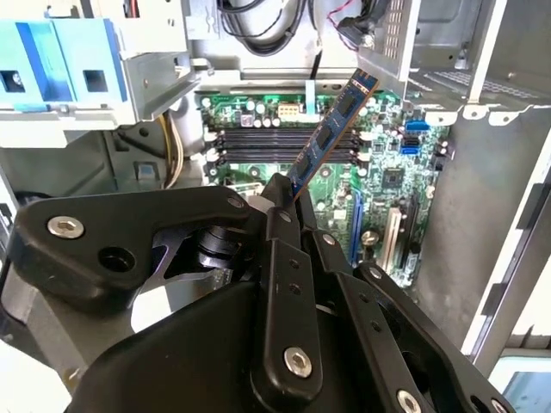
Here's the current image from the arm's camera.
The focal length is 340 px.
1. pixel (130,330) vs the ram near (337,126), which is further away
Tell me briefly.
The more distant is the ram near (337,126).
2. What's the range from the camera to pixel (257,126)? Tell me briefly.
That's 325 mm.
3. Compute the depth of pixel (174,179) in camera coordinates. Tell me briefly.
I'd estimate 354 mm.
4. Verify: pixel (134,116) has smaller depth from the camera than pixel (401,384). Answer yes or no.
No.
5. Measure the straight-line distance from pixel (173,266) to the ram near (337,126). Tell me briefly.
Somewhere around 85 mm.
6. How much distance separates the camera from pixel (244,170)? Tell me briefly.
Maybe 361 mm.
